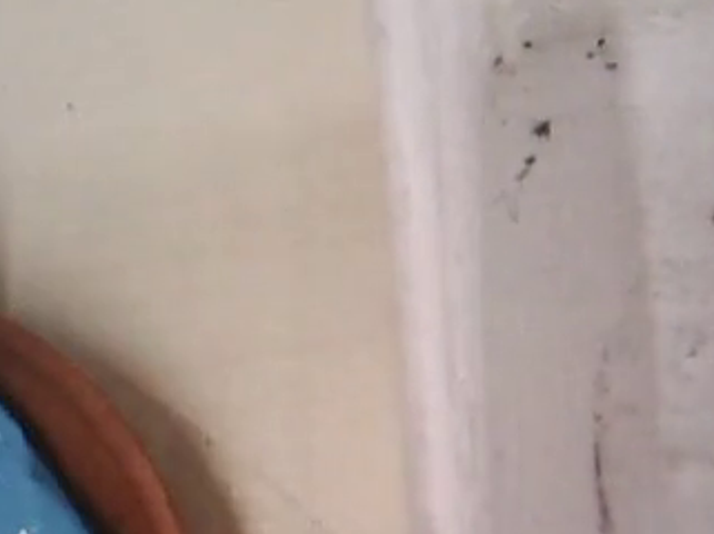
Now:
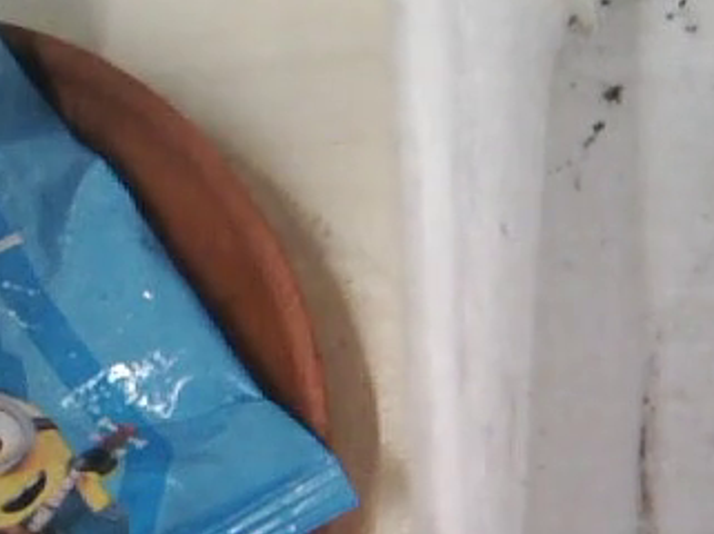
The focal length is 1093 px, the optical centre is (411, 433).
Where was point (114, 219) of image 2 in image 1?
[3, 453]
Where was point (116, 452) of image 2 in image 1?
out of view
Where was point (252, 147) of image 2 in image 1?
[137, 373]
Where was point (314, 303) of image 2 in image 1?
[197, 512]
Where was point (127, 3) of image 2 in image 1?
[23, 249]
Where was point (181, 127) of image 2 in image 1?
[62, 368]
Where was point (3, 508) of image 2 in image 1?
out of view
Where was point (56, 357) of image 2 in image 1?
out of view
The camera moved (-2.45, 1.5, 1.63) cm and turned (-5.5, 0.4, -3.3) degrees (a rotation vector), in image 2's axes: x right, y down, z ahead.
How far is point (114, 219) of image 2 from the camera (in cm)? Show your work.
In image 1: (3, 453)
Lens distortion: small
Without the rotation = (3, 453) rotated by (5.5, -0.4, 3.3) degrees = (-5, 324)
Parallax in x = -5 − 114 = -119 px
Pixels from centre = -5 − 411 = -416 px
Depth = (focal length × move right − pixels from centre × move ahead) ÷ parallax = (1093 × (-2.45) − (-416) × 1.63) ÷ (-119) = (-2677.85 − (-678.08)) ÷ (-119) = -1999.77 ÷ (-119) = 16.8 cm
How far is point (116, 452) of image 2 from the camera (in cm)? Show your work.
In image 1: out of view, so can't triangulate
Depth ≈ 16.3 cm
